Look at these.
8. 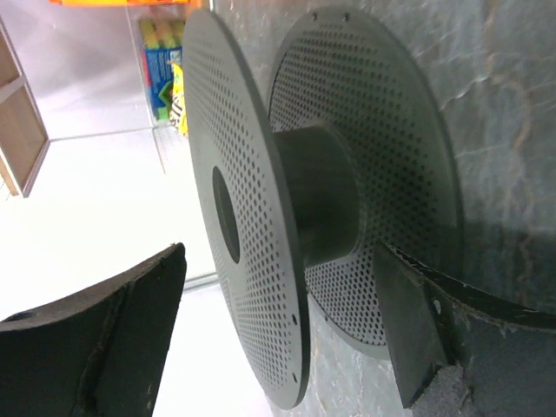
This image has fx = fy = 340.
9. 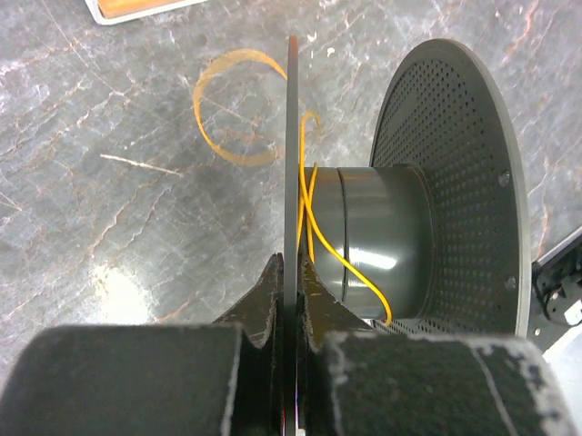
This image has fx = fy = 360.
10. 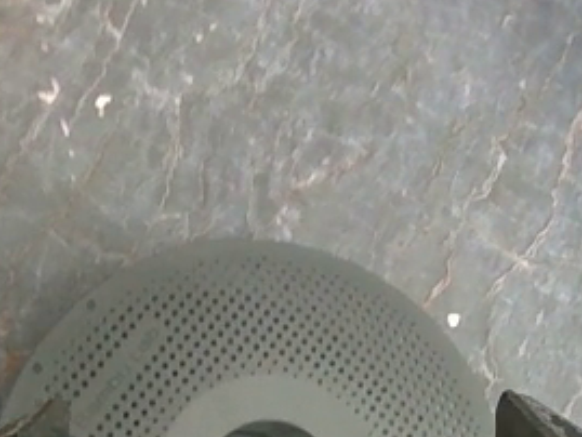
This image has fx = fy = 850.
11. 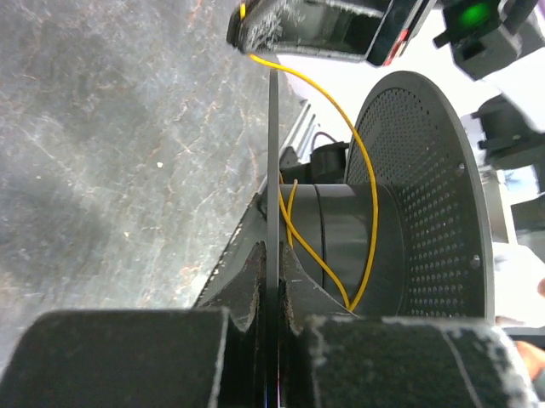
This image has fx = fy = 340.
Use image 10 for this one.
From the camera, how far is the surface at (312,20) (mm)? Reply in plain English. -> I'd say 473 mm.
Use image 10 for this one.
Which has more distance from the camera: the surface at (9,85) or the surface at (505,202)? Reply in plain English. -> The surface at (505,202) is the farther one.
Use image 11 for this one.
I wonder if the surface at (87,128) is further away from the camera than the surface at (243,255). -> No.
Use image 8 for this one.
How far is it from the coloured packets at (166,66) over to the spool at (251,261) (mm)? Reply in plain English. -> Around 394 mm, point to point.
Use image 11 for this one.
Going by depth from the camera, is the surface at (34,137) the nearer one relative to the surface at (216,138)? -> Yes.
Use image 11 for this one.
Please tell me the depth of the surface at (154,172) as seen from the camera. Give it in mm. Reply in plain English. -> About 398 mm.
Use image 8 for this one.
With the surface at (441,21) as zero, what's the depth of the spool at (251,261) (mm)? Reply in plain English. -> About 32 mm further away.
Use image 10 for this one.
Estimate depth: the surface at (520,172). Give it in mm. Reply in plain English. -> Depth: 477 mm.
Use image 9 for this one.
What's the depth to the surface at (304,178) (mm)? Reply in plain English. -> The camera is 170 mm from the surface at (304,178).
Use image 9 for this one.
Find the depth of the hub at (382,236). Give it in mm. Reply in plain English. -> The depth is 161 mm.
